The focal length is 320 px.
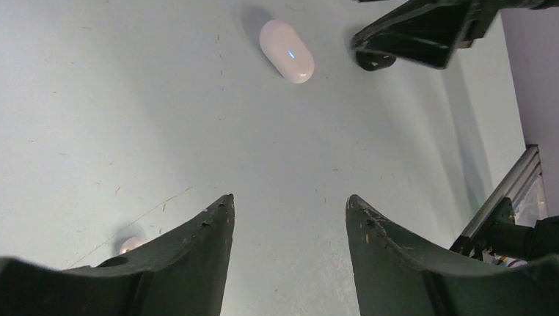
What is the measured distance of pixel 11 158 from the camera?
0.211m

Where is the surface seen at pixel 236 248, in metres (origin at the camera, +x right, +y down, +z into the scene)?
(-0.040, 0.085, 0.299)

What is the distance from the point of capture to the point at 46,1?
0.221 m

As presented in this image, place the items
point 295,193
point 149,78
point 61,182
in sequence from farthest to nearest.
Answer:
point 295,193 > point 149,78 > point 61,182

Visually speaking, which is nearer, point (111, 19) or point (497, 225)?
point (111, 19)

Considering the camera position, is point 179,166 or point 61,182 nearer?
point 61,182

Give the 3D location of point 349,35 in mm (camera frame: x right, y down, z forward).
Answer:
(86, -150, 383)

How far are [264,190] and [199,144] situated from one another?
79 mm

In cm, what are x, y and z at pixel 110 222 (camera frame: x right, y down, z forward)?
(-12.7, 4.9, 24.2)

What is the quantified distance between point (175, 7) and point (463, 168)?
0.513 metres

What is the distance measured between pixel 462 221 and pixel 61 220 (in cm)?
57.2

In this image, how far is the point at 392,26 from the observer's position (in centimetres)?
25.0

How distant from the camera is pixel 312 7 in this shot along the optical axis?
0.351 m

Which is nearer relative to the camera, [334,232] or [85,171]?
[85,171]

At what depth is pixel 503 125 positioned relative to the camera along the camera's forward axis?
63.1 cm

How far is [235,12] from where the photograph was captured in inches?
11.76

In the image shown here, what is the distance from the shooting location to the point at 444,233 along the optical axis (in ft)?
1.647

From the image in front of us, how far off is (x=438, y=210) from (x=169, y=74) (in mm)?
442

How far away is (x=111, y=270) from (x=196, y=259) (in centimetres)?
3.1

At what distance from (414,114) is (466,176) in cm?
18.6

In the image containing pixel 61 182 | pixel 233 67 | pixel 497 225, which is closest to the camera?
pixel 61 182

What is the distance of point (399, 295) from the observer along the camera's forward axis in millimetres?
73

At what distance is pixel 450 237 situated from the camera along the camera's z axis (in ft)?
1.686
